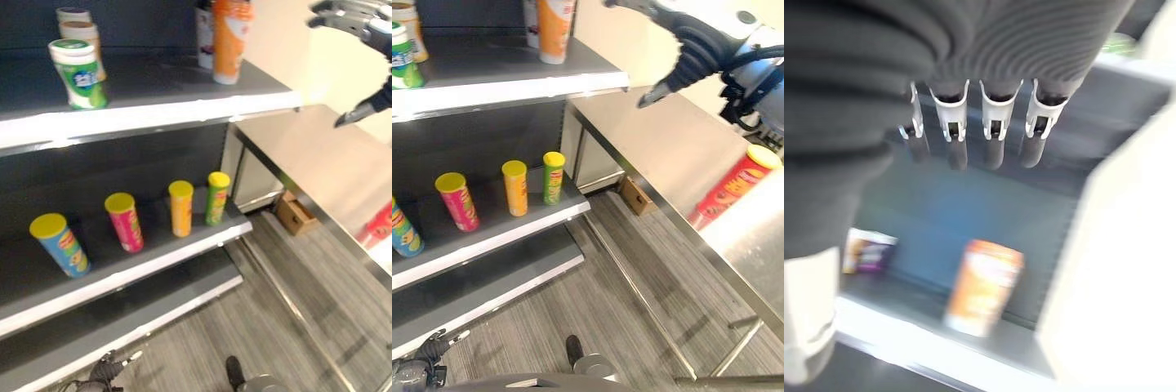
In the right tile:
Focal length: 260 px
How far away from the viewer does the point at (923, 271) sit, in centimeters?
Roughly 57 centimeters

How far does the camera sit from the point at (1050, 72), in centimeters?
Roughly 8 centimeters

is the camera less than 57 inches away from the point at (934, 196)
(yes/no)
Yes

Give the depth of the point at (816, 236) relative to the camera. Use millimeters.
Roughly 57 millimeters

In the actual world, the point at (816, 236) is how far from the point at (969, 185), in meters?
Roughly 0.53 meters

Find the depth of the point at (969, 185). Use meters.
Roughly 0.58 meters

